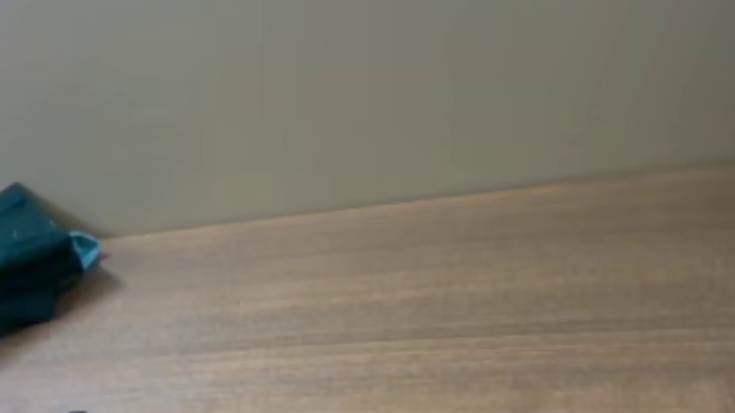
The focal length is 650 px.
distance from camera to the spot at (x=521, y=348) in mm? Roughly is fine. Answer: 400
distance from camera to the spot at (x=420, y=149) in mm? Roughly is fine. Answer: 615
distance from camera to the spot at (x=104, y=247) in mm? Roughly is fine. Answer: 748
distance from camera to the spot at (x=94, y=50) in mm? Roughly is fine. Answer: 648
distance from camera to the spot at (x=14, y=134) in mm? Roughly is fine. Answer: 723
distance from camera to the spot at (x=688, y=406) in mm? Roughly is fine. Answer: 321
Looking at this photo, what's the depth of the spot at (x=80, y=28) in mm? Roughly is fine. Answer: 639
